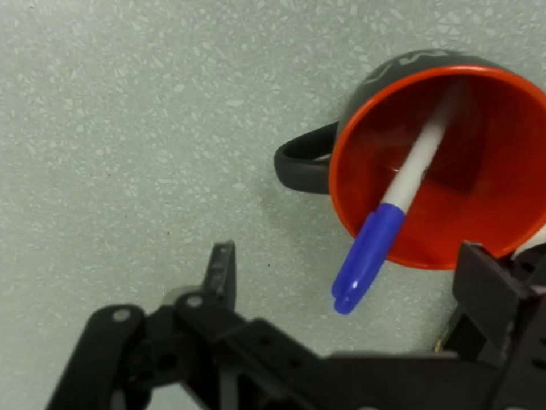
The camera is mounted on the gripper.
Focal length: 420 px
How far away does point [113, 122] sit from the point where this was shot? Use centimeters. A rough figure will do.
28 centimetres or so.
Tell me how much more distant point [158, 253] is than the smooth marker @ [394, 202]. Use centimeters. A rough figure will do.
It's 15 centimetres farther away.
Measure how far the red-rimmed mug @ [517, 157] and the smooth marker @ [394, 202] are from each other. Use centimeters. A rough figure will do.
Around 6 centimetres, point to point.
